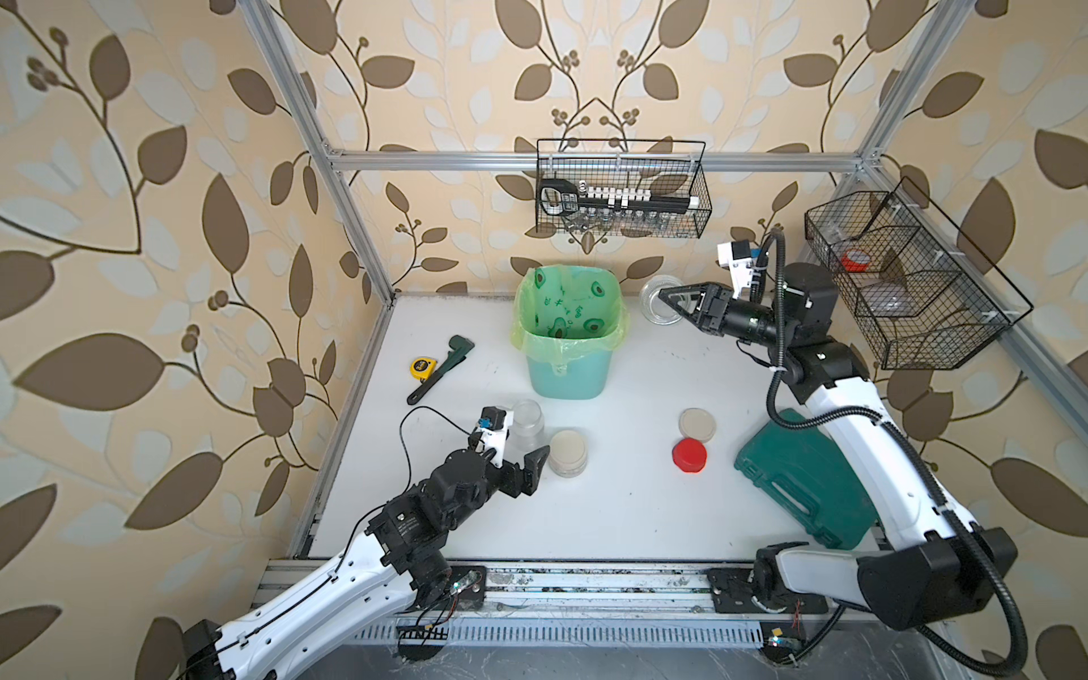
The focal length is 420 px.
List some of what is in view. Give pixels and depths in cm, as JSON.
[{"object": "red object in basket", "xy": [857, 260], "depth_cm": 81.7}, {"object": "green bin with bag", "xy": [569, 320], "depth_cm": 104.3}, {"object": "yellow tape measure", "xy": [421, 368], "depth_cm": 103.5}, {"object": "black socket set rail", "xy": [558, 196], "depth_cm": 85.4}]
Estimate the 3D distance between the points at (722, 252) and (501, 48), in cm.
56.4
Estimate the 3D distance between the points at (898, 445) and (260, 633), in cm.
72.2
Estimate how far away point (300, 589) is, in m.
0.490
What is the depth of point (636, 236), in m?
1.137
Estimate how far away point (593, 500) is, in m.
0.857
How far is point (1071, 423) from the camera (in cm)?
53.2
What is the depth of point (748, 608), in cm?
72.8
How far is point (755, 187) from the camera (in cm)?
99.4
